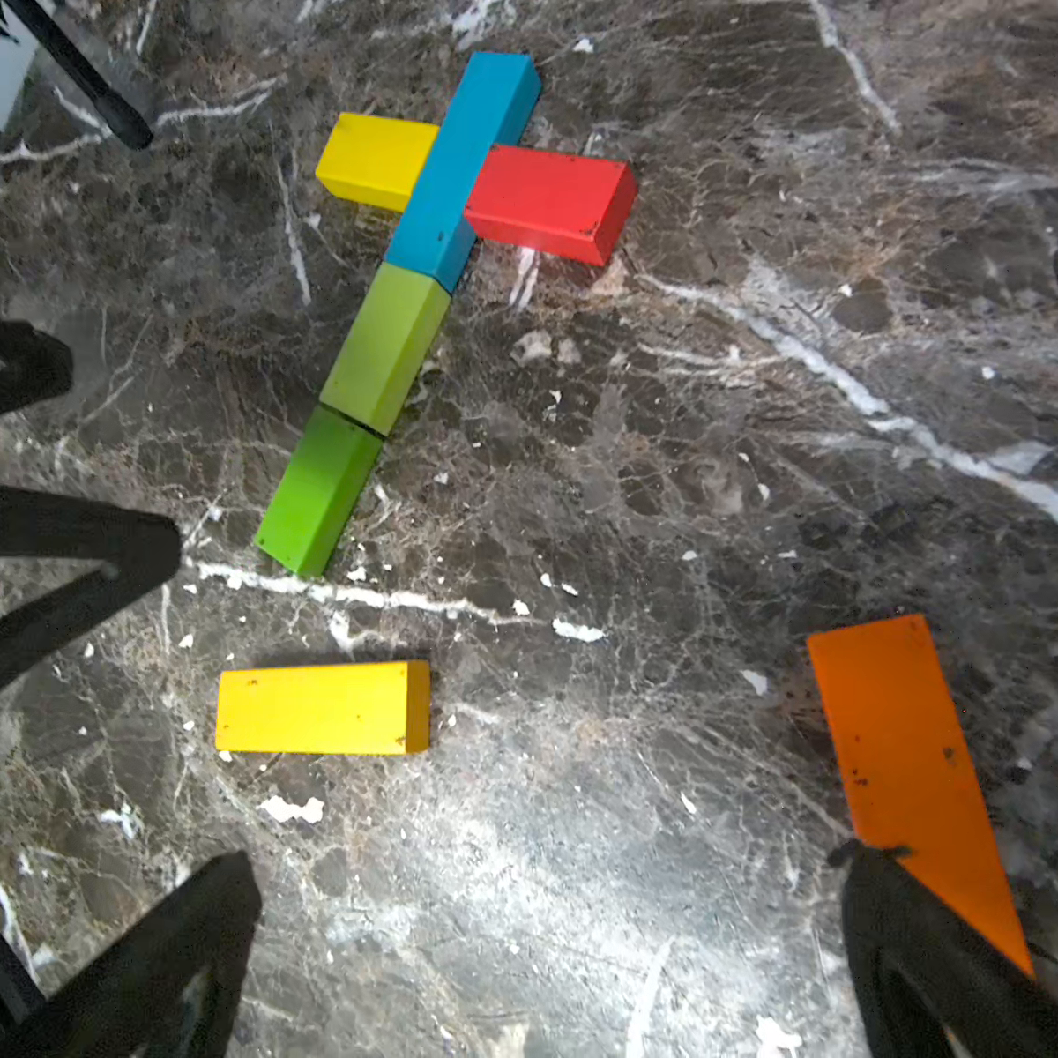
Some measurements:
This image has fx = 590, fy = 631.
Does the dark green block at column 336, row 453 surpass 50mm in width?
No.

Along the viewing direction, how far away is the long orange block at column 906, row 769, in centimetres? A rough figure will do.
Approximately 15cm.

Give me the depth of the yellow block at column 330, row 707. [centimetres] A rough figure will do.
Approximately 22cm.

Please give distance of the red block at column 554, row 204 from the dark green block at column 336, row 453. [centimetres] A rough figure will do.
Approximately 12cm.

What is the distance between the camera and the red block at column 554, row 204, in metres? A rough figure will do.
Approximately 0.22m.

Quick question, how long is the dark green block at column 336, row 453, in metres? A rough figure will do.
Approximately 0.06m.

